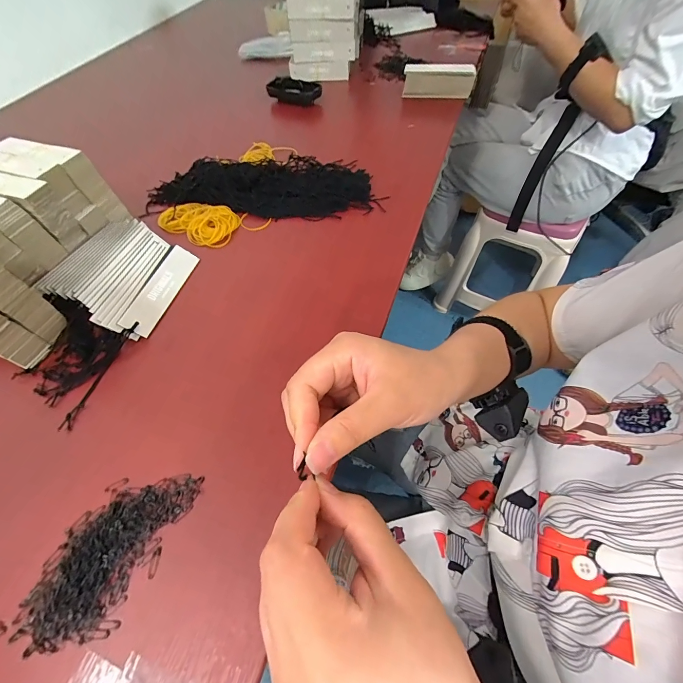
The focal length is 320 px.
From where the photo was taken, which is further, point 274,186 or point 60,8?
point 60,8

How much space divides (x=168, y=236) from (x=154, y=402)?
23.6 centimetres

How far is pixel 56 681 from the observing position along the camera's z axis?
214 mm

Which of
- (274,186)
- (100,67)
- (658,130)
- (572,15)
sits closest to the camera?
(274,186)

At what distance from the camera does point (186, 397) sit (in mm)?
391

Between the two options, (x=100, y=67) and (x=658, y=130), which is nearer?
(x=658, y=130)

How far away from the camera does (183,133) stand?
3.589ft

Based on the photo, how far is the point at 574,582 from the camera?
0.199m

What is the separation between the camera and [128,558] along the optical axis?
0.809ft

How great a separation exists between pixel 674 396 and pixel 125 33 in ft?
7.002

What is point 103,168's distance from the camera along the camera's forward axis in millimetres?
1189

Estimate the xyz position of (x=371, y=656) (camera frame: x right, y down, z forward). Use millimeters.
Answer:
(11, 111, 112)

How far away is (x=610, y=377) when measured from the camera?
0.239 metres

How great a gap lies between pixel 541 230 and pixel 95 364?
1104 millimetres

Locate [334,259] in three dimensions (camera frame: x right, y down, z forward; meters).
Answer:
(-0.010, -0.113, 0.436)

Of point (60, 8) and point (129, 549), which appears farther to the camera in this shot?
point (60, 8)

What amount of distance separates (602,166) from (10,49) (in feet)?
7.578

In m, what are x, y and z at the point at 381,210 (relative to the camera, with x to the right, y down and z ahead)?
(0.057, -0.187, 0.455)

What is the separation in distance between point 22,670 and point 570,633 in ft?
1.177

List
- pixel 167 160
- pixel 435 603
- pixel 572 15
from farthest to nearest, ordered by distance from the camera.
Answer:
1. pixel 167 160
2. pixel 572 15
3. pixel 435 603

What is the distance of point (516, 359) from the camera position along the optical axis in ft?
0.909

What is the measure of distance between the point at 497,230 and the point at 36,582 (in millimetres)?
1179

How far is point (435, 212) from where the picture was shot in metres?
1.163
